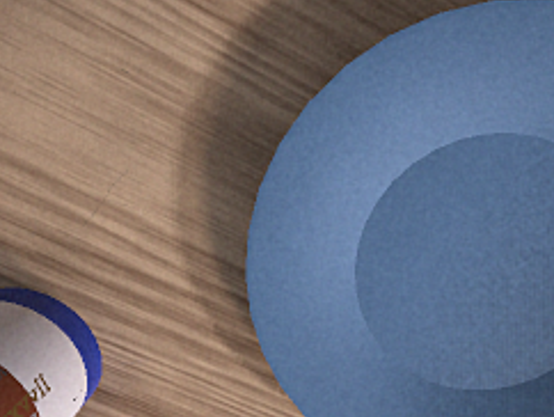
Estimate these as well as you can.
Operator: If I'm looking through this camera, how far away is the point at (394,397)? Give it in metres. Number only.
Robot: 0.219
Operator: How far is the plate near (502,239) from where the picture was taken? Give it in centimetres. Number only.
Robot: 20.2
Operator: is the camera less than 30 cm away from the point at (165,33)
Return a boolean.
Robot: True
